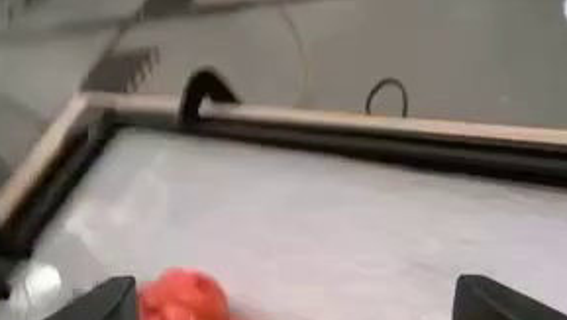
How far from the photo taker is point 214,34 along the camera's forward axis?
295.6 cm

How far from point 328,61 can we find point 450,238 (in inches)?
76.34

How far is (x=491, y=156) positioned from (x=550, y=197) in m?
0.049

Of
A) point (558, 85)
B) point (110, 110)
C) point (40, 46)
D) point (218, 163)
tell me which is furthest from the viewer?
point (40, 46)

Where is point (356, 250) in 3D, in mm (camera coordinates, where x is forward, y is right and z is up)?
(467, 52, -66)

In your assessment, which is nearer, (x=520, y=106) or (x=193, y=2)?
(x=520, y=106)

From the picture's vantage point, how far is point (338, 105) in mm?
2125

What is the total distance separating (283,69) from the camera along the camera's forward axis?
2452mm

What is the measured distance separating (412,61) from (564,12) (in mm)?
443

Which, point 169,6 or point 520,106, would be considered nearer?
point 520,106

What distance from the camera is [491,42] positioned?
6.399ft

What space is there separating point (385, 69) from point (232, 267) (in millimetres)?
1699

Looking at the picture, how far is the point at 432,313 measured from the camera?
40.1 cm

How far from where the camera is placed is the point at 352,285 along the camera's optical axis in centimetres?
44.6

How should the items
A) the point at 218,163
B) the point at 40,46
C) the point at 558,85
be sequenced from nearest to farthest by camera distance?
the point at 218,163 < the point at 558,85 < the point at 40,46

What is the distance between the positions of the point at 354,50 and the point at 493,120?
687 mm

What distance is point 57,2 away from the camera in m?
4.522

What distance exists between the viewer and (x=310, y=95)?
88.32 inches

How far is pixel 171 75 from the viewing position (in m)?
2.902

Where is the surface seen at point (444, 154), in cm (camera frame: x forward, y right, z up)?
(46.7, 11.4, 0.4)

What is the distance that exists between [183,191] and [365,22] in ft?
6.126

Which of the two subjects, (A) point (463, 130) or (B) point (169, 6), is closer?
(A) point (463, 130)

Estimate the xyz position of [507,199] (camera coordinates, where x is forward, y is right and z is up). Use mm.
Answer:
(429, 146, -27)
